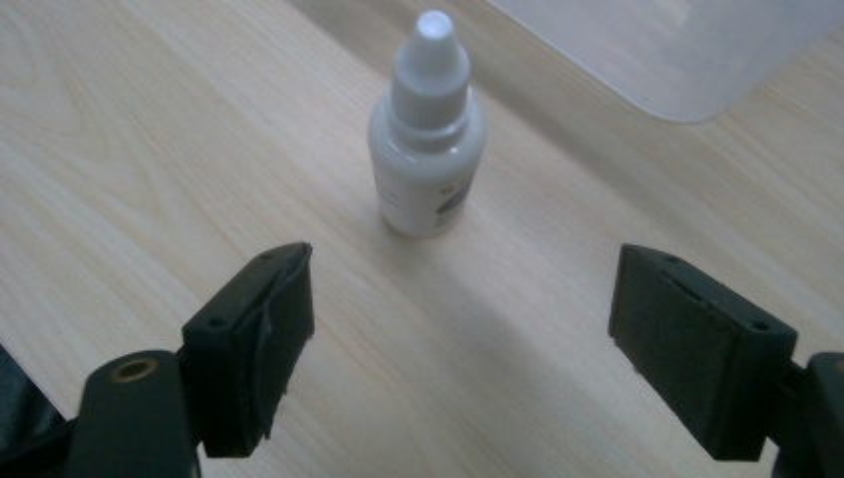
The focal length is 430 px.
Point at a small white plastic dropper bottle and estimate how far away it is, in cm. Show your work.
Location: (428, 134)
Opposite edges: (375, 107), (483, 143)
Size in pixels = √((483 − 375)² + (143 − 107)²) = 114 px
Real size ≈ 2.8 cm
Depth = focal length × real size ÷ size in pixels = 430 × 2.8 ÷ 114 = 10.6 cm
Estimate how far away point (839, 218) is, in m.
0.16
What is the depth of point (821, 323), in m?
0.15
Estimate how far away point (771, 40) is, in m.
0.18
